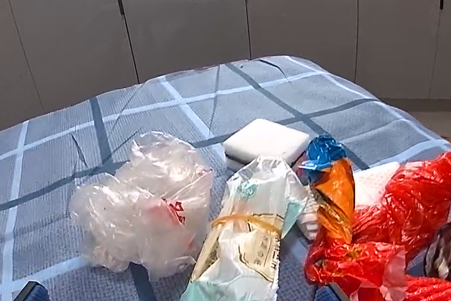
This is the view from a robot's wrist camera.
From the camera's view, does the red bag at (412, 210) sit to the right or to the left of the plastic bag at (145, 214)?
Right

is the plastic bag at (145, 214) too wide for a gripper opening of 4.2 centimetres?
Yes

